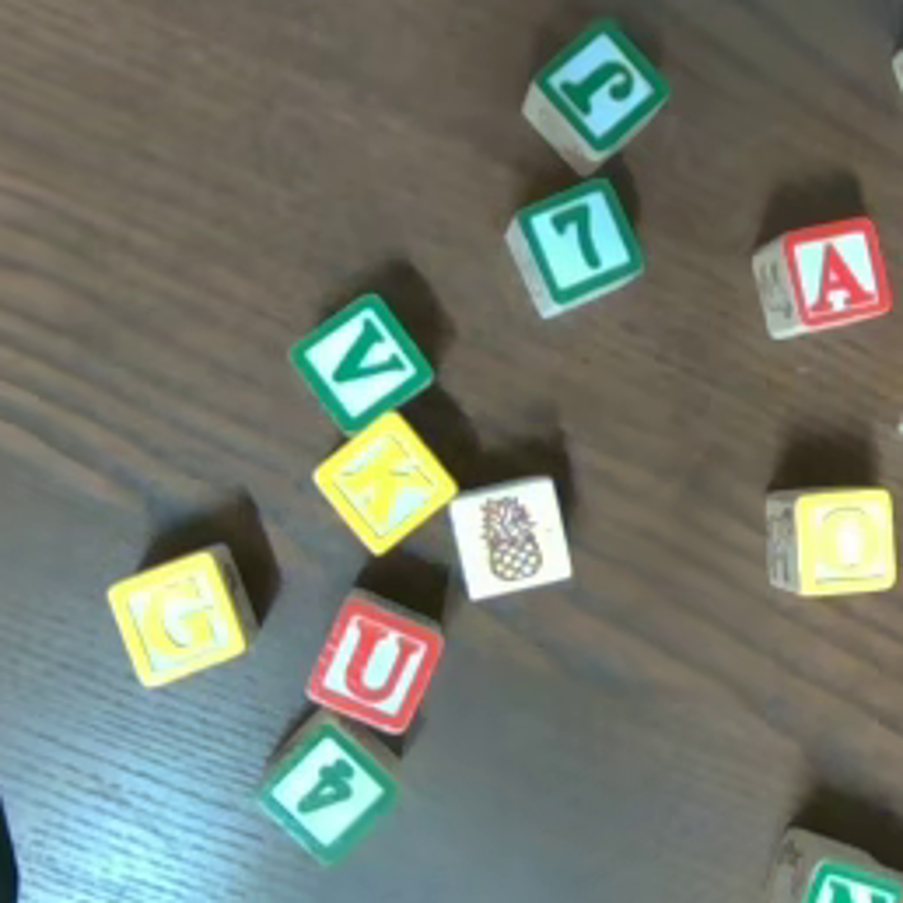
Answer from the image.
Operator: Using only one horizontal arrow key, which one, left or right, walks a crosshair from the yellow cube @ column 180, row 607 onto the yellow-faced cube @ column 383, row 477?
Robot: Right
Operator: For someone standing opposite the camera and facing it, is the yellow cube @ column 180, row 607 to their left or right of the yellow-faced cube @ column 383, row 477?
Robot: Right
